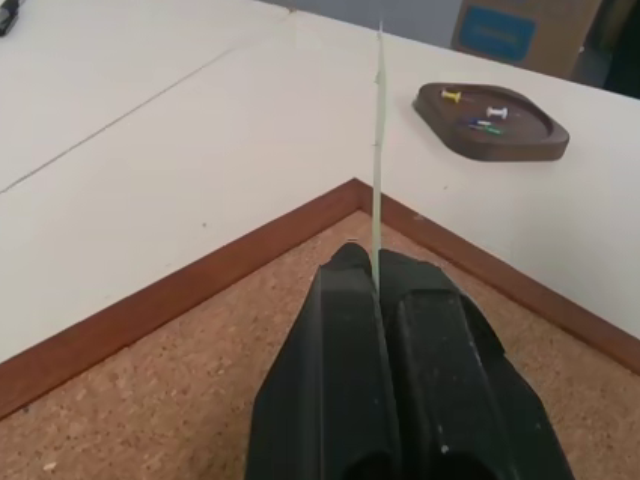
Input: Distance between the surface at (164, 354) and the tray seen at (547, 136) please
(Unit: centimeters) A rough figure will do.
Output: approx. 30 centimeters
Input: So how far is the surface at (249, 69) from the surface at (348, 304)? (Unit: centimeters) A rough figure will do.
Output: approx. 39 centimeters
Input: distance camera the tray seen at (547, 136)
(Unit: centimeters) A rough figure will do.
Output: approx. 39 centimeters
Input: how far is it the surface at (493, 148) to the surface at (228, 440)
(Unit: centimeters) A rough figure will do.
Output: approx. 26 centimeters
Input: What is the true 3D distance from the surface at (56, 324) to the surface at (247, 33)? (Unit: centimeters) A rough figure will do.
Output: approx. 35 centimeters
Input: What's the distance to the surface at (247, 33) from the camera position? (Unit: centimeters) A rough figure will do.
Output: approx. 50 centimeters
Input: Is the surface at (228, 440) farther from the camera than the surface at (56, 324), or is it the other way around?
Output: the surface at (56, 324)
